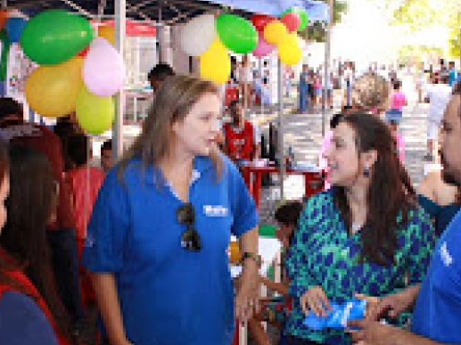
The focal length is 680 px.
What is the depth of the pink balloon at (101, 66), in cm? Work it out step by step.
Endpoints: (103, 37), (103, 97)
Actual span ≈ 33.9 cm
Apparent span = 97 - 37 = 60 px
Depth = focal length × actual span / apparent span = 680 × 33.9 / 60 = 384.2 cm
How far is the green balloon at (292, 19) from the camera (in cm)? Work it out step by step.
Endpoints: (278, 18), (308, 18)
Actual span ≈ 33.7 cm
Apparent span = 308 - 278 = 30 px
Depth = focal length × actual span / apparent span = 680 × 33.7 / 30 = 763.9 cm
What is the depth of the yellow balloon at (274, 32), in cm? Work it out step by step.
Endpoints: (264, 40), (283, 23)
Actual span ≈ 27.2 cm
Apparent span = √((283 - 264)² + (40 - 23)²) = 25 px
Depth = focal length × actual span / apparent span = 680 × 27.2 / 25 = 739.8 cm
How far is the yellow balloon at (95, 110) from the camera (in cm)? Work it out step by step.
Endpoints: (86, 88), (86, 133)
Actual span ≈ 28.0 cm
Apparent span = 133 - 88 = 45 px
Depth = focal length × actual span / apparent span = 680 × 28.0 / 45 = 423.1 cm
